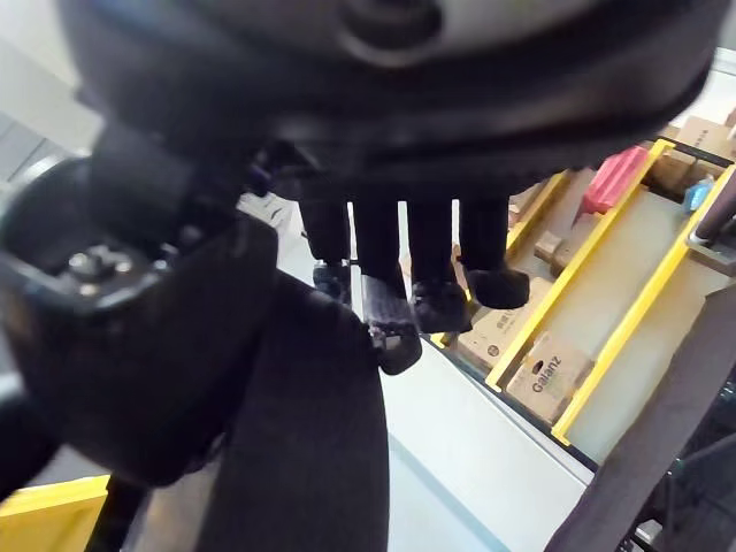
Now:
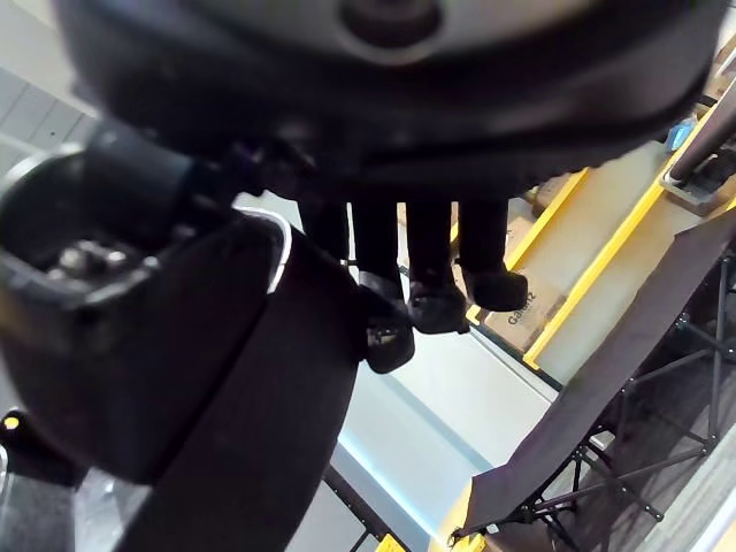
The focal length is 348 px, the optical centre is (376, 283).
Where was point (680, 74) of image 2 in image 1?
on the gripper
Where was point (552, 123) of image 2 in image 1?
on the gripper
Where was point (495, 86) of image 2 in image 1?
on the gripper
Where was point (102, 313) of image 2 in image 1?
on the gripper
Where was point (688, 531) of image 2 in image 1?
out of view
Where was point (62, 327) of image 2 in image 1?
on the gripper
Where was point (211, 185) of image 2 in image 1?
on the gripper
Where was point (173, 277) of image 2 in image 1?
on the gripper
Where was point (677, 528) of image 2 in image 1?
out of view
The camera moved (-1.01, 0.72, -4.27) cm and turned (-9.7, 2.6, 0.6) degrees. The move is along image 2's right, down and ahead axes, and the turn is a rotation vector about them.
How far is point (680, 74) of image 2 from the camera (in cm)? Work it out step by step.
Match in image 1: it moves with the camera, so can't triangulate
Estimated depth ≈ 5.0 cm
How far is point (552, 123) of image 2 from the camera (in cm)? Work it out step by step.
Match in image 1: it moves with the camera, so can't triangulate
Estimated depth ≈ 5.3 cm
